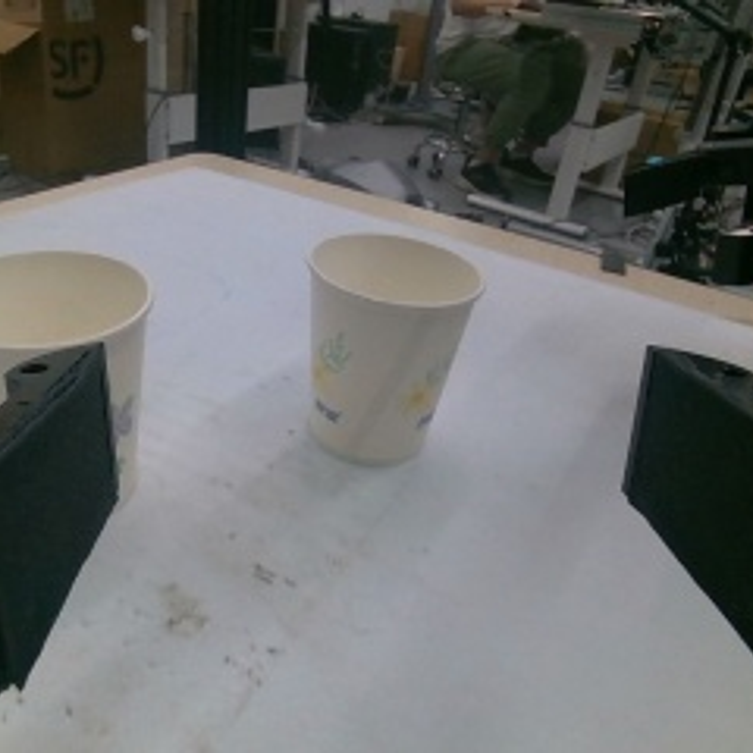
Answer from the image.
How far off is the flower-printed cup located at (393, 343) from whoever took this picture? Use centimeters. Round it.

25 cm

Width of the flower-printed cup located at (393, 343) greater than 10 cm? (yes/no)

no

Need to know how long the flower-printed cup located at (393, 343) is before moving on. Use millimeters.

98 mm

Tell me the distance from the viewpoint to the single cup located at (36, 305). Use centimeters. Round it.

25 cm

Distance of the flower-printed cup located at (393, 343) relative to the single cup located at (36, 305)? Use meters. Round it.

0.13 m

